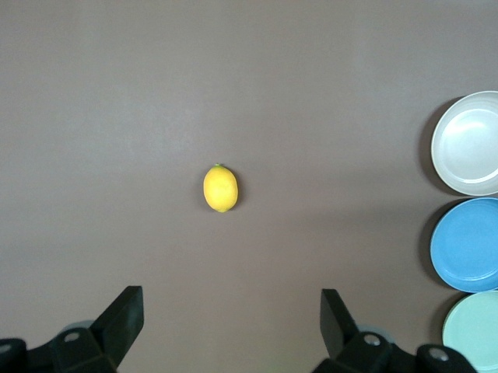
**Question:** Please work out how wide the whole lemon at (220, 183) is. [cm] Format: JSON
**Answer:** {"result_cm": 6.0}

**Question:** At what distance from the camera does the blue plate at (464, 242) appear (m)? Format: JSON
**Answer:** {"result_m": 0.586}

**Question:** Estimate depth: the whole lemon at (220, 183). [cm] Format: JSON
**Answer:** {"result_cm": 53.0}

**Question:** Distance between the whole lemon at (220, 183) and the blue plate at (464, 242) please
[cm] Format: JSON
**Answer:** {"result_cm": 48.8}

